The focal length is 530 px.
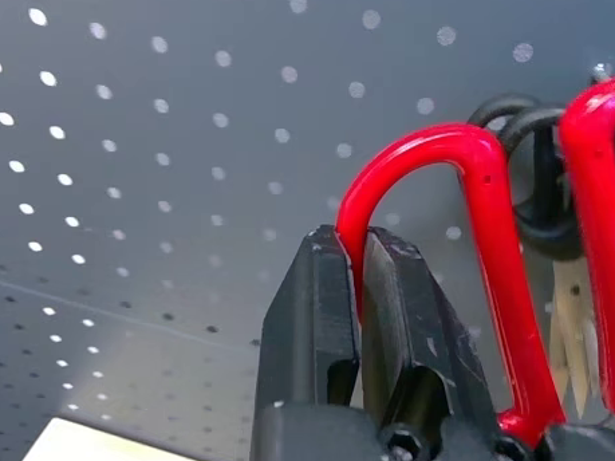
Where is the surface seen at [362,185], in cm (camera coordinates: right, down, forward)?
(1.1, -0.9, 11.2)

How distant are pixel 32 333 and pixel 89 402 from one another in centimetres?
6.9

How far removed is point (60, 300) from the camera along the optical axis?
1.025 ft

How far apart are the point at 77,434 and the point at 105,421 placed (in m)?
0.020

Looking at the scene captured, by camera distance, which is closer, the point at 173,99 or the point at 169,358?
the point at 173,99

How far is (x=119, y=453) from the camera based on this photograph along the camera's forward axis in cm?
36.9

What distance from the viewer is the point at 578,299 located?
0.642 feet

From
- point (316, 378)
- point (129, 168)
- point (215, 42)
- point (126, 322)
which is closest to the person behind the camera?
point (316, 378)

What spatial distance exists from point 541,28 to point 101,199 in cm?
19.9

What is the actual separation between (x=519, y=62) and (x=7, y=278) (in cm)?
29.8

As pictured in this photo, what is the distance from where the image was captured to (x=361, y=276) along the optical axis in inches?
4.65

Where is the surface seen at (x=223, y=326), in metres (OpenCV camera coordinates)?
(-0.046, 0.051, 0.286)

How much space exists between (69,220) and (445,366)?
23.7cm

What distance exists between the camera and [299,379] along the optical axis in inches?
2.94

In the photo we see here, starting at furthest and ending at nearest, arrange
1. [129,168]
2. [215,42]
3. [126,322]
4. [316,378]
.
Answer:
[126,322]
[129,168]
[215,42]
[316,378]

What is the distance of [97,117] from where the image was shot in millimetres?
222

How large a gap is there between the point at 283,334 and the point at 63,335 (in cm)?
29.3

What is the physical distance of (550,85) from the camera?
0.540 feet

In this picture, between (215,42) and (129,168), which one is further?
(129,168)

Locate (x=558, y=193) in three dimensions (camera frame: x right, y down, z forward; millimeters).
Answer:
(78, -12, 164)

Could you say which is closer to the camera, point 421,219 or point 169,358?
point 421,219

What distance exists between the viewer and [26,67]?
0.707ft

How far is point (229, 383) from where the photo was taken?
0.317 meters
